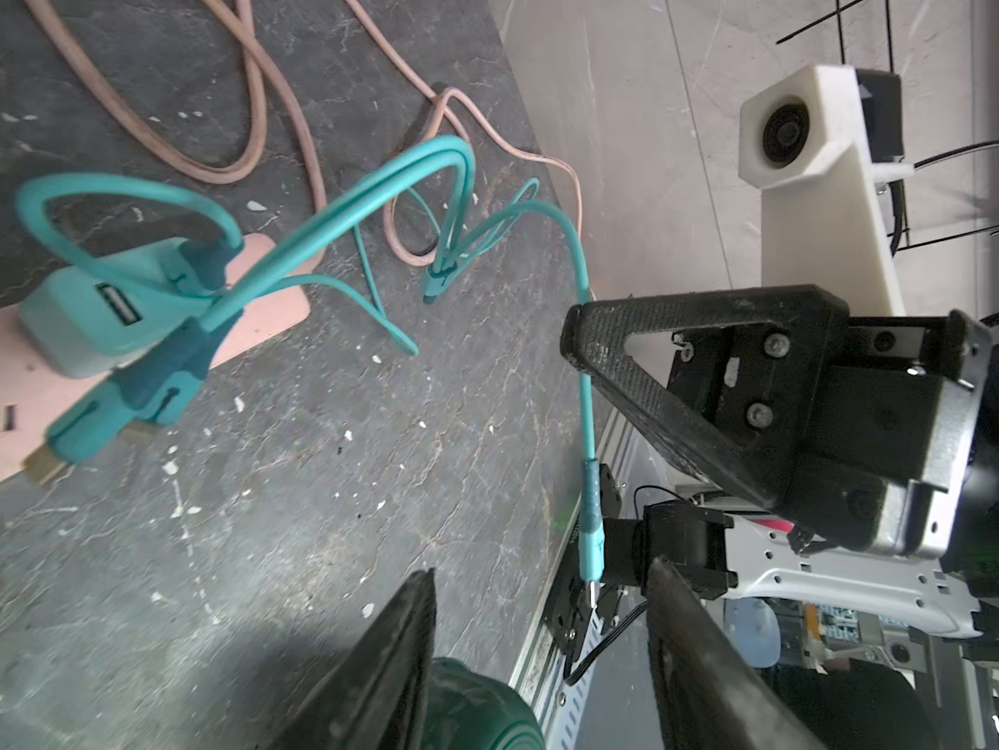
(1) What is the remaining forward travel for the fingers to reach the small port at (107,290)?
Solution: about 54 millimetres
(2) Based on the wrist camera, what up or down move of the end effector aligns it with the small port at (107,290)?
Solution: 50 millimetres up
(3) What's the horizontal offset of the small port at (107,290) from the tool tip in this view?
Solution: 125 millimetres left
